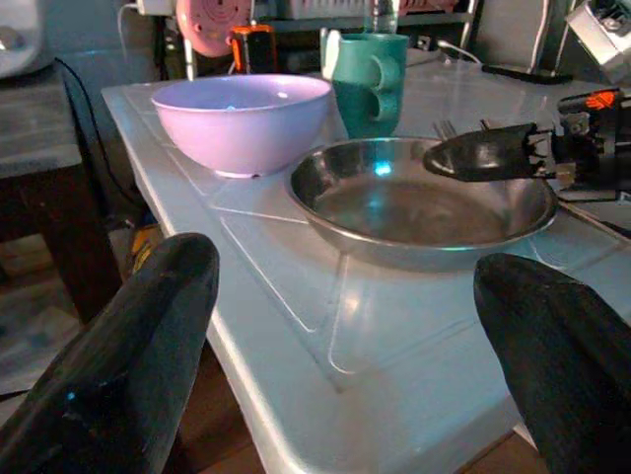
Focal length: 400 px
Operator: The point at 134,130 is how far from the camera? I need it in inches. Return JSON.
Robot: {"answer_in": 17.9}
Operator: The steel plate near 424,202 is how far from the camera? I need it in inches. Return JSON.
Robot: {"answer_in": 11.1}
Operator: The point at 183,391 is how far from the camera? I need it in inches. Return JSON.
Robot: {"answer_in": 3.1}
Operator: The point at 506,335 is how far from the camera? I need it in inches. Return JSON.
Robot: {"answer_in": 3.3}
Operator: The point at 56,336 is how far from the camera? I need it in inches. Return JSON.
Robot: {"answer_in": 31.6}
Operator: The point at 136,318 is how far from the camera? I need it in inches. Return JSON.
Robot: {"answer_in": 2.5}
